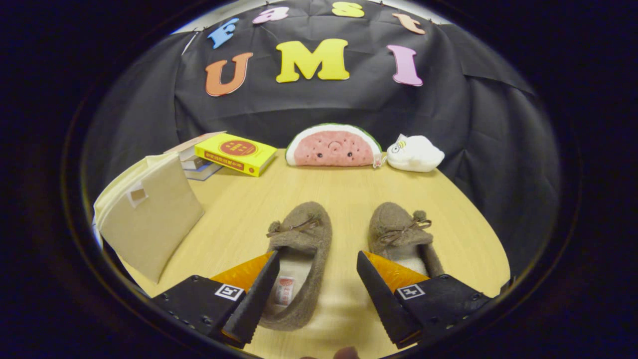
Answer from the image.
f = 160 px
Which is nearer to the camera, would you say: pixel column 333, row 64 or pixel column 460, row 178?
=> Pixel column 333, row 64.
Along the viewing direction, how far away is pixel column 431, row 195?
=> 356 millimetres.
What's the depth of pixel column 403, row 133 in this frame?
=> 728 millimetres.
